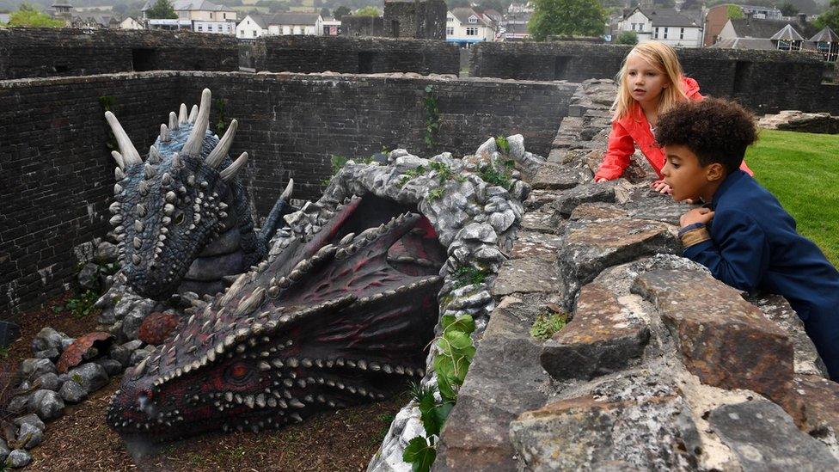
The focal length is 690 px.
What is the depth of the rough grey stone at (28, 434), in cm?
543.8
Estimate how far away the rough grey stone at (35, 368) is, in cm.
664.8
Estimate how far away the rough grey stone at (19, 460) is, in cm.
512.9
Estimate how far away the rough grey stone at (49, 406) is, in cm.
580.5
